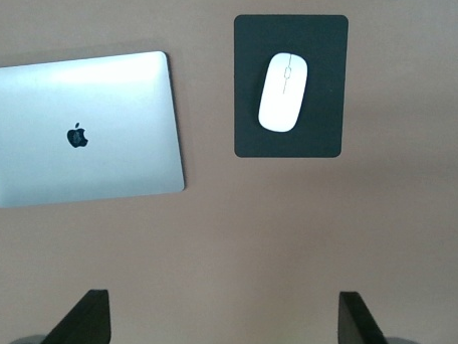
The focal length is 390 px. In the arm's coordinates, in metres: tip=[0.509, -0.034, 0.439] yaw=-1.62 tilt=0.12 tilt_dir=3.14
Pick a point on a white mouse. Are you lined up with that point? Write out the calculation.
White mouse: at (283, 89)
Where the gripper would land: (239, 144)
Error right in the image ≈ 0.065 m
Error up in the image ≈ 0.082 m
Image right, in the arm's axes = (cos(yaw), sin(yaw)) = (cos(-1.62), sin(-1.62)) = (-0.049, -0.999)
Image up, in the arm's axes = (-sin(yaw), cos(yaw)) = (0.999, -0.049)
Move = error right * image right + error up * image up = 0.065 * (-0.049, -0.999) + 0.082 * (0.999, -0.049) = (0.079, -0.069) m
New position = tip + move = (0.509, -0.034) + (0.079, -0.069) = (0.588, -0.103) m
Distance to move = sqrt(0.079^2 + (-0.069)^2) = 0.105 m
Lined up (within 0.02 m)? 0.105 >= 0.02, so no
